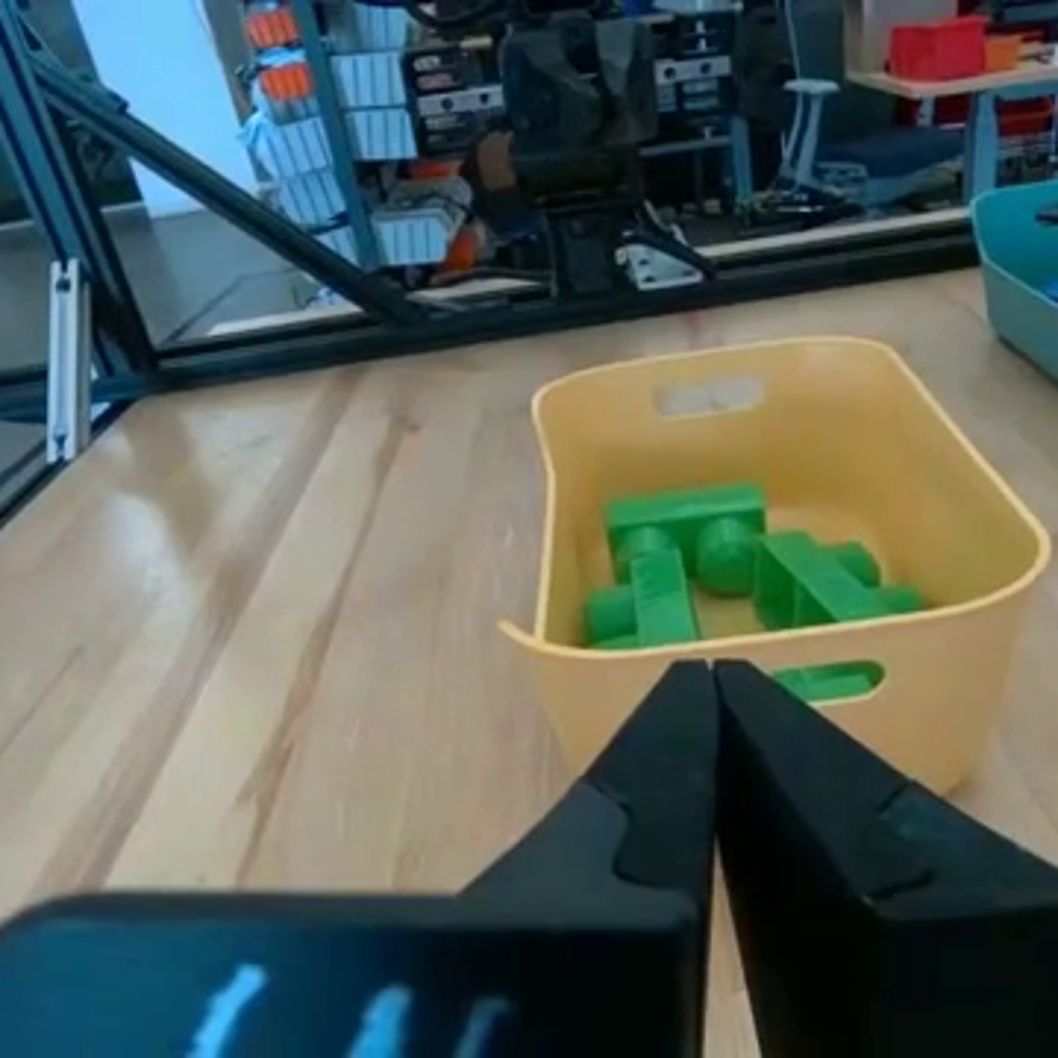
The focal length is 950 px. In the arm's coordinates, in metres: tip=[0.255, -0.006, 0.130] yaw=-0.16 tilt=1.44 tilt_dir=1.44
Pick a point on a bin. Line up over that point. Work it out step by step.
Bin: pixel (803, 415)
Where the gripper would land: below the picture
Error right in the picture ≈ 0.053 m
Error up in the picture ≈ 0.276 m
Picture right, in the arm's axes = (cos(yaw), sin(yaw)) = (cos(-0.16), sin(-0.16)) = (0.987, -0.159)
Picture up, in the arm's axes = (-sin(yaw), cos(yaw)) = (0.159, 0.987)
Move = error right × picture right + error up × picture up = 0.053 × (0.987, -0.159) + 0.276 × (0.159, 0.987) = (0.096, 0.264) m
New position = tip + move = (0.255, -0.006) + (0.096, 0.264) = (0.351, 0.258) m
Length of the move = √(0.096² + 0.264²) = 0.281 m
Lined up to begin with (within 0.02 m)? 0.281 ≥ 0.02, so no
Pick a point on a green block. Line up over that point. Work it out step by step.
Green block: pixel (665, 512)
Where the gripper would land: below the picture
Error right in the picture ≈ -0.008 m
Error up in the picture ≈ 0.239 m
Picture right, in the arm's axes = (cos(yaw), sin(yaw)) = (cos(-0.16), sin(-0.16)) = (0.987, -0.159)
Picture up, in the arm's axes = (-sin(yaw), cos(yaw)) = (0.159, 0.987)
Move = error right × picture right + error up × picture up = -0.008 × (0.987, -0.159) + 0.239 × (0.159, 0.987) = (0.030, 0.237) m
New position = tip + move = (0.255, -0.006) + (0.030, 0.237) = (0.285, 0.231) m
Length of the move = √(0.030² + 0.237²) = 0.239 m
Lined up to begin with (within 0.02 m)? 0.239 ≥ 0.02, so no
